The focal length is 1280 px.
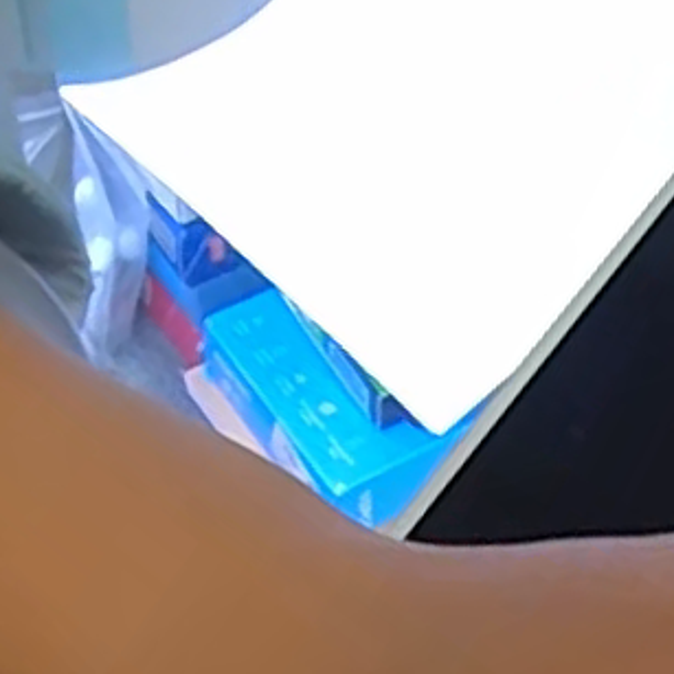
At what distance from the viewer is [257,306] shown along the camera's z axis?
0.50 m

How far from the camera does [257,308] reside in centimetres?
50.0

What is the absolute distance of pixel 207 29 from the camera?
28.6cm

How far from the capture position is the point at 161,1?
0.27 metres

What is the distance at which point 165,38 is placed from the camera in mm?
278
